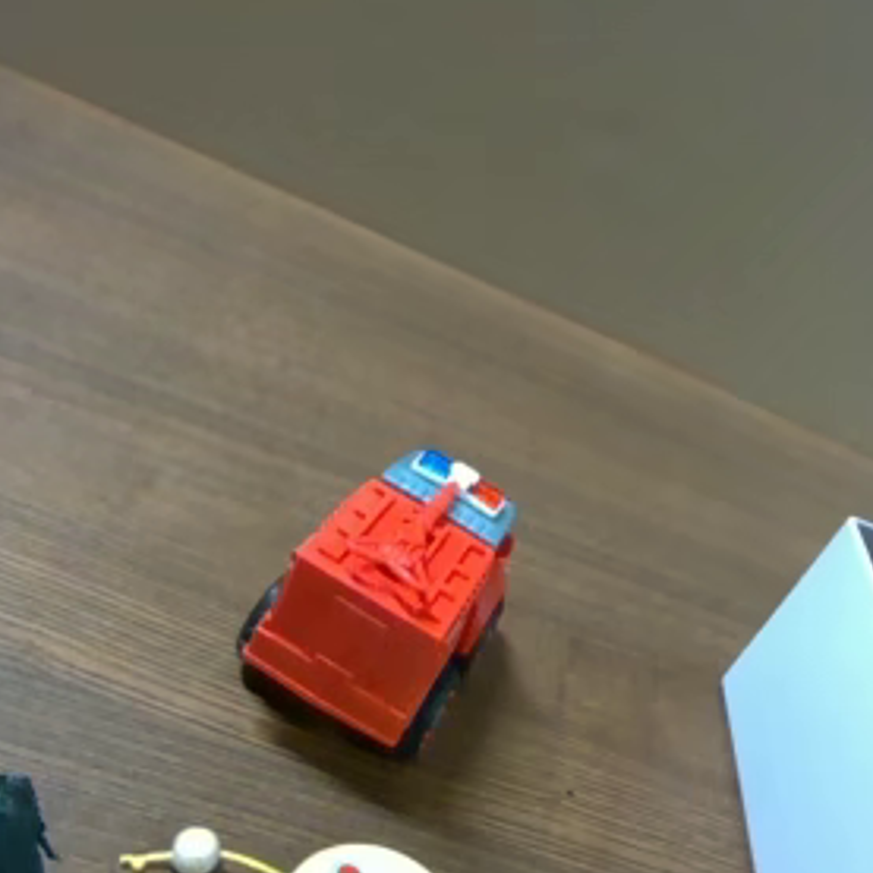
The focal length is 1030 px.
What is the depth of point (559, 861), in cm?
30.7
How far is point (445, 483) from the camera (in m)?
0.312
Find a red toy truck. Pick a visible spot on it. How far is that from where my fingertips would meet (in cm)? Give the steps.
Where the fingertips would meet: pixel (527, 828), depth ≈ 9.5 cm
Red toy truck: pixel (370, 622), depth ≈ 27.0 cm
Forward = object depth - fingertip depth = 27.0 - 9.5 = 17.5 cm
Right of the fingertips ≈ -4.3 cm
Down from the fingertips ≈ 0.7 cm
Distance = sqrt(forward^2 + right^2 + down^2) = sqrt(17.5^2 + (-4.3)^2 + 0.7^2) = 18.0 cm
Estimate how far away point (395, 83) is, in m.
0.560
